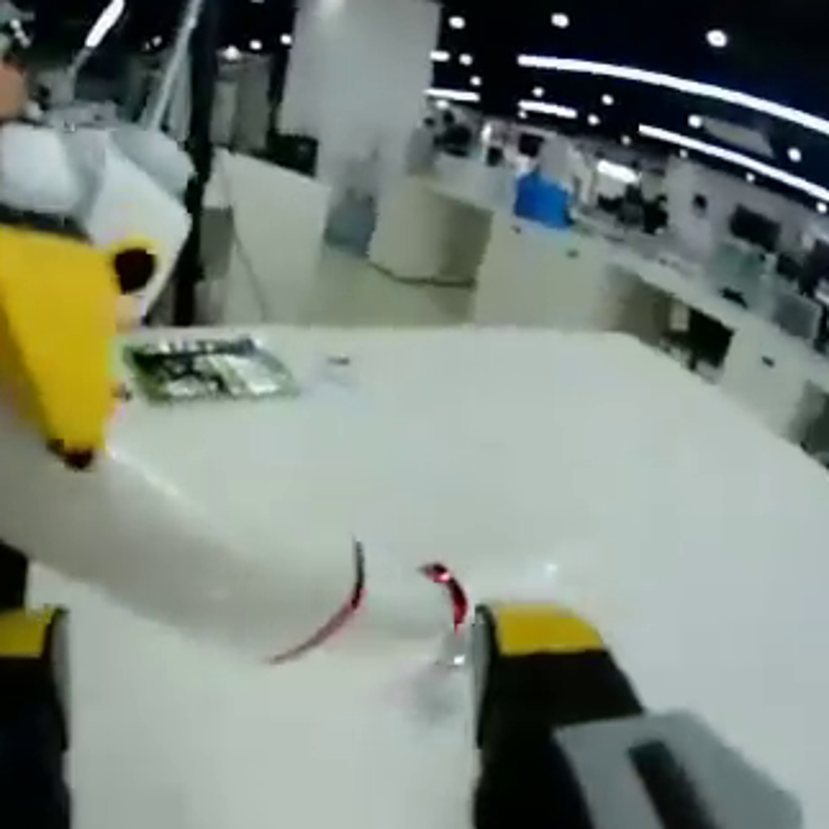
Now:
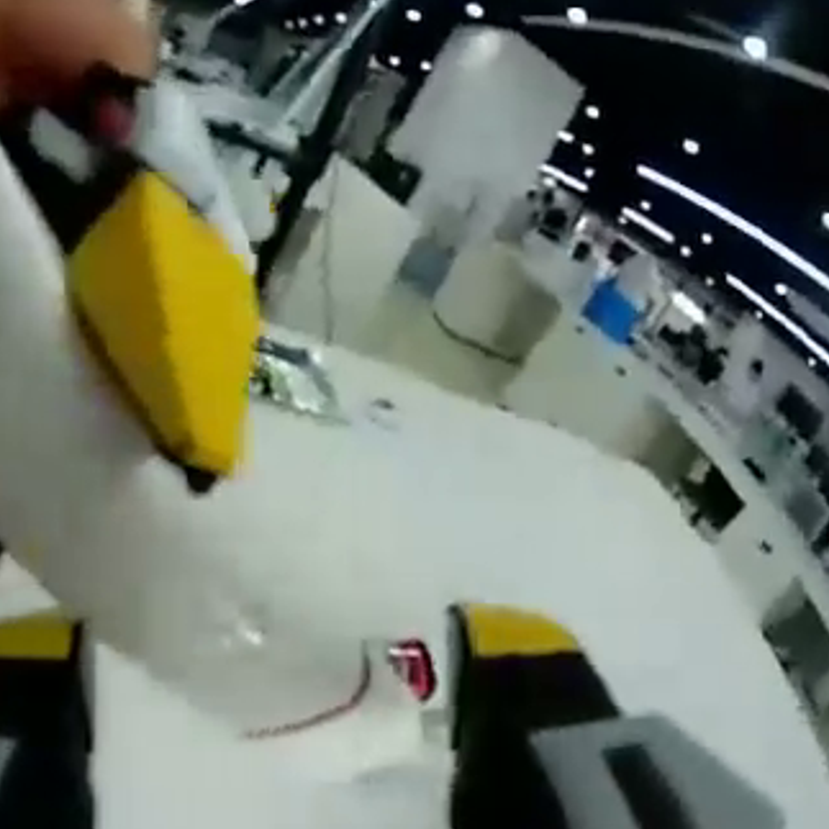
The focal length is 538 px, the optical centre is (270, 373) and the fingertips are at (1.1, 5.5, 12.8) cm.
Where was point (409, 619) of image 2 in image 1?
[424, 558]
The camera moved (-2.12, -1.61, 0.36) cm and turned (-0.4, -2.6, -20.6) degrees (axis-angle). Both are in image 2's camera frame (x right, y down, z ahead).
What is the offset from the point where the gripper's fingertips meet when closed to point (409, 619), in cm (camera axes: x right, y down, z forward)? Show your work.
In image 1: (424, 558)
Lens distortion: too large to triangulate
Estimated depth ~ 31.7 cm
Right of the camera ~ 9.1 cm
Down from the camera ~ 16.1 cm
Offset = (right, down, depth) - fingertips = (9.1, 16.1, 31.7) - (1.1, 5.5, 12.8) = (8.0, 10.6, 18.9) cm
Between the fingers? no
